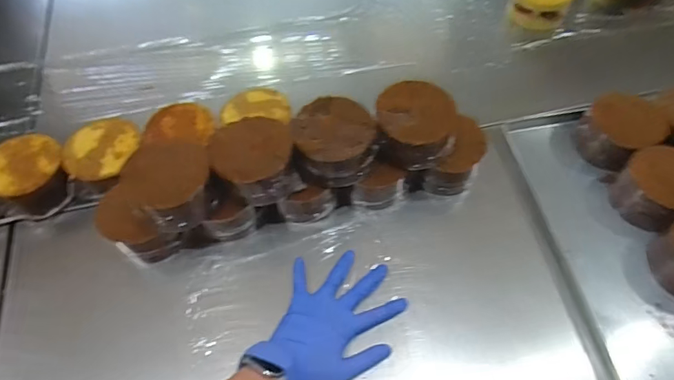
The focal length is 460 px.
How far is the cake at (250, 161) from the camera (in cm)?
54.6
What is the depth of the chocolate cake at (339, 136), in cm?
55.1
